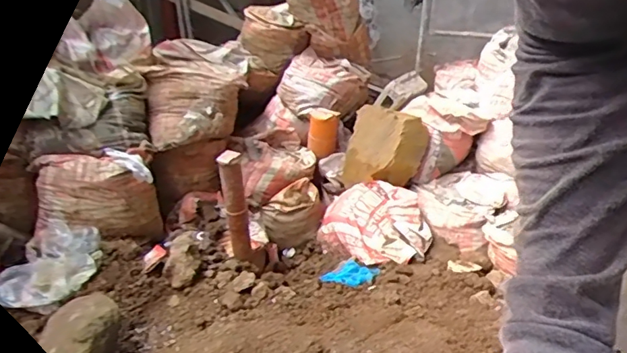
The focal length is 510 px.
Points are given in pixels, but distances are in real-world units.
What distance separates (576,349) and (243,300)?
1.045 meters

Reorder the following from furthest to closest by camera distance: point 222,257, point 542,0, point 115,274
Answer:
point 222,257 → point 115,274 → point 542,0

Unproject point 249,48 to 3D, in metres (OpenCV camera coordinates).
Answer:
(-0.287, -0.579, 2.298)

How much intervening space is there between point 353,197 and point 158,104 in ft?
2.466

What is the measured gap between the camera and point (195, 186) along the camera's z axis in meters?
1.732

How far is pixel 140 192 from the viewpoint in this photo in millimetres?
1546

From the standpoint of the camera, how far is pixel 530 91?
0.344 metres

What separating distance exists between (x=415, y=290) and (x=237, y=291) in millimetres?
537

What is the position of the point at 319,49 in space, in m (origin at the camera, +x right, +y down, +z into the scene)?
(0.029, -0.581, 2.329)

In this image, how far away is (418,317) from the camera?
1270 mm

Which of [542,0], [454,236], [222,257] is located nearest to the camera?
[542,0]

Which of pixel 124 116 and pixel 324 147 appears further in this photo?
pixel 324 147

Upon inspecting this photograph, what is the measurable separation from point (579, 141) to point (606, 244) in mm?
68

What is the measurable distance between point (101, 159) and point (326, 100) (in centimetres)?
91.2

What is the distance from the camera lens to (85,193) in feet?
4.816

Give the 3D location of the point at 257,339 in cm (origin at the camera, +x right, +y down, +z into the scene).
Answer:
(-12.2, 35.8, 111.5)

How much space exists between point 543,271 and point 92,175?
1.405m

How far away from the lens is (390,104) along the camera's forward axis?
207.2 cm

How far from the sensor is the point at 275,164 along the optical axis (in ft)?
6.096

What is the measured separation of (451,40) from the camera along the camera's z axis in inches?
106.62

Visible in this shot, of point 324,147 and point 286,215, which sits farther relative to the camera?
point 324,147

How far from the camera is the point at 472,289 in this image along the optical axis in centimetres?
153.8

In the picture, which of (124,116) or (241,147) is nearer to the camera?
(124,116)
